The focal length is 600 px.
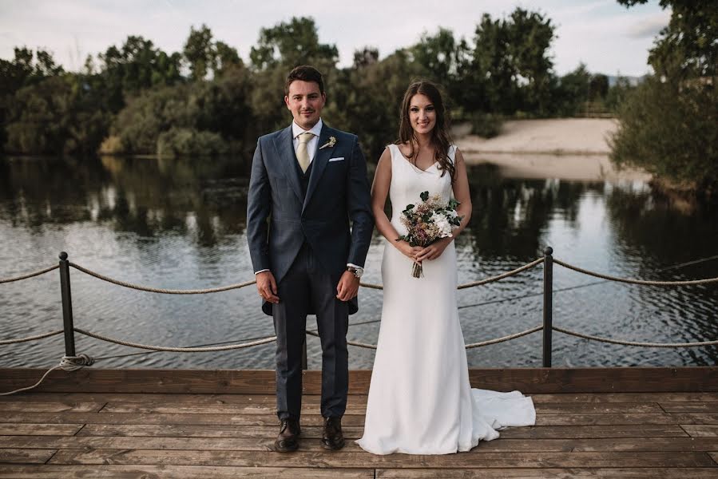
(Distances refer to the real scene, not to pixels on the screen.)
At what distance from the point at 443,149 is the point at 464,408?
1533mm

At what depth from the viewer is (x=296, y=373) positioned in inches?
136

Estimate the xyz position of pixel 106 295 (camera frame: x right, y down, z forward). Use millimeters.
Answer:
(-4691, 1047, 11070)

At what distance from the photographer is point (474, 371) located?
13.9 ft

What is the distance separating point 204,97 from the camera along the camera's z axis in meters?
50.9

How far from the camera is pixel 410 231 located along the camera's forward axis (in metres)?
3.32

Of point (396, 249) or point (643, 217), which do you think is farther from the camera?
point (643, 217)

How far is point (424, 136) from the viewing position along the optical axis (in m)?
3.54

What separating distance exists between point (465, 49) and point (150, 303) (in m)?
52.5

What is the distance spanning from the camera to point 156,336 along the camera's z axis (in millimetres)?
9086

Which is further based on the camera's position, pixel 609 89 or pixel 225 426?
pixel 609 89

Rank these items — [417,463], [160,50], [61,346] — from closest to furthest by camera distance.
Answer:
[417,463]
[61,346]
[160,50]

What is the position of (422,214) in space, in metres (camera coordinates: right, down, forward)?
(0.35, -0.14, 3.32)

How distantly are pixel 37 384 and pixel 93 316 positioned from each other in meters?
6.08

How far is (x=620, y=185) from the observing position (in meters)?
27.4

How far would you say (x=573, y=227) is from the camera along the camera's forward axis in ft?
58.0

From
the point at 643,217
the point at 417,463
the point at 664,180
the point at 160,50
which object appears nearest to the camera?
the point at 417,463

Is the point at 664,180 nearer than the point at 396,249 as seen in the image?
No

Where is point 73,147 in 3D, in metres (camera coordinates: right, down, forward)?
(-25.55, -8.27, 53.38)

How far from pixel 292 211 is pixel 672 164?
2147cm

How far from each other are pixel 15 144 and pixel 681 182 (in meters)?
54.3

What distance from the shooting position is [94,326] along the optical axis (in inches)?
372

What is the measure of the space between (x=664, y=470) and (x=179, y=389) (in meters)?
3.09
